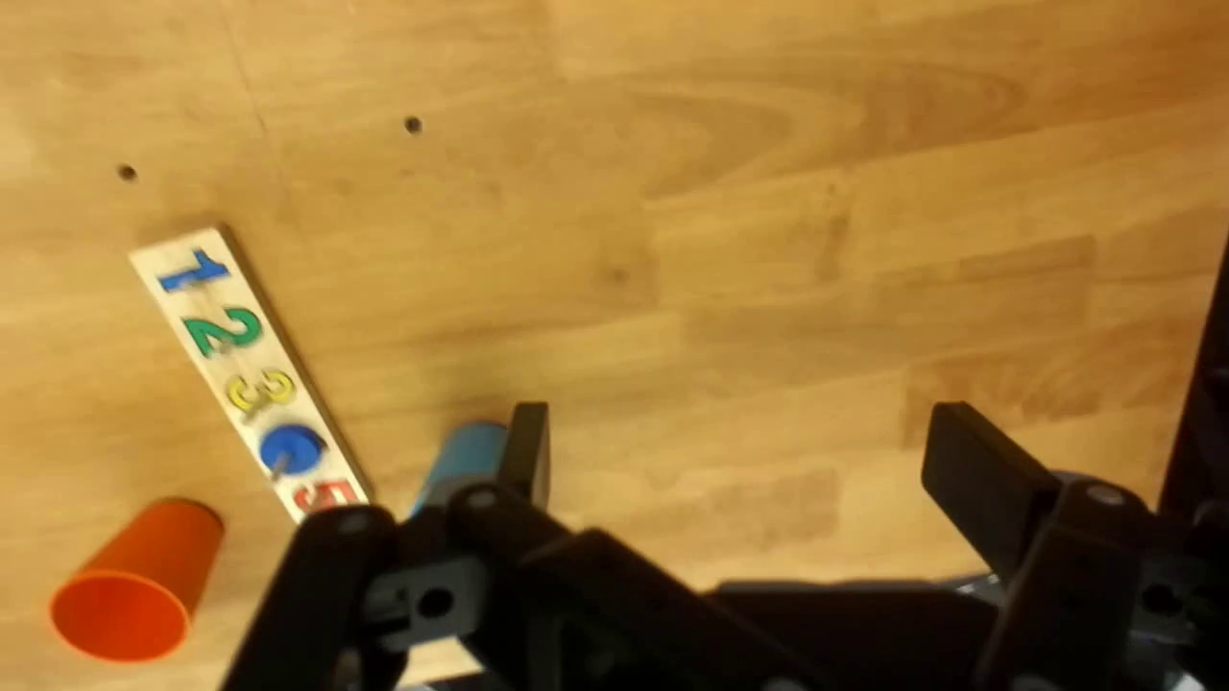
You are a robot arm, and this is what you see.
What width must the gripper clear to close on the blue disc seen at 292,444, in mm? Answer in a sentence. The width across the blue disc seen at 292,444 works out to 40 mm.
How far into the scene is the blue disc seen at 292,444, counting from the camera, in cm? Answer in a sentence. The camera sees the blue disc seen at 292,444 at a depth of 45.7 cm.
